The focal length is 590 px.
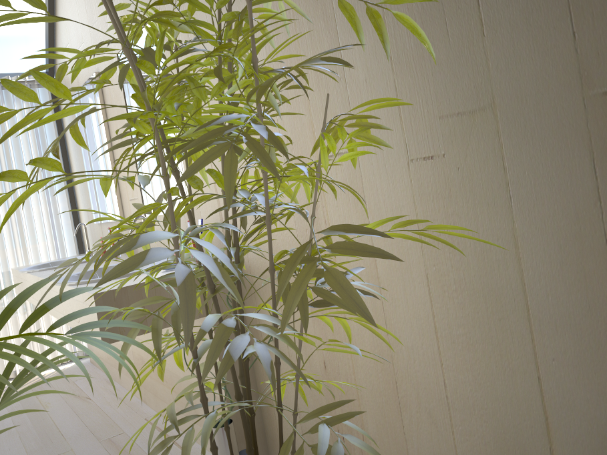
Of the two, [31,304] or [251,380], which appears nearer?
[251,380]

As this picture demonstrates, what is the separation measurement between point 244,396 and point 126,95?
2.29 m

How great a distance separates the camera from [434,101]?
127 cm

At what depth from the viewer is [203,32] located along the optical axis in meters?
0.99

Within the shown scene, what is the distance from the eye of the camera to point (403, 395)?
1548 mm

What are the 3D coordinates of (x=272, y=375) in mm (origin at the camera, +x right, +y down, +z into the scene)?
(-41, 194, 787)

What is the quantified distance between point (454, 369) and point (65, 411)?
8.58 feet

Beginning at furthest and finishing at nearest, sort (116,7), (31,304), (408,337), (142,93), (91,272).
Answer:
(31,304) → (91,272) → (408,337) → (116,7) → (142,93)

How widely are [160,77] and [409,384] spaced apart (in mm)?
1017

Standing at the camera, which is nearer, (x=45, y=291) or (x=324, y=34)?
(x=324, y=34)

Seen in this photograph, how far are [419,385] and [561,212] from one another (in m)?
0.62

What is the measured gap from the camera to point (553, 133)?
1.05 metres

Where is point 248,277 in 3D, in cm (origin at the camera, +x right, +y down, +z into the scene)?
(-20, 18, 219)

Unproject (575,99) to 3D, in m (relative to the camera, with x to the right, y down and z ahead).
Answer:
(0.46, -0.22, 1.00)

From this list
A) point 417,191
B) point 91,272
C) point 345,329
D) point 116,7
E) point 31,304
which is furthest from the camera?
point 31,304

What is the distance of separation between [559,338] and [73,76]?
104 centimetres

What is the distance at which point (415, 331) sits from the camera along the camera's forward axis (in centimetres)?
146

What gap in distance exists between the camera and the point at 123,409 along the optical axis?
124 inches

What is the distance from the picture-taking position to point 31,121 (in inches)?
34.6

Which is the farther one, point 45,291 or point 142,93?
point 45,291

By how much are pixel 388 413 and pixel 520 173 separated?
0.80 metres

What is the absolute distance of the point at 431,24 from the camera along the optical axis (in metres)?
1.23

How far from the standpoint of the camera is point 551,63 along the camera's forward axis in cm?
102
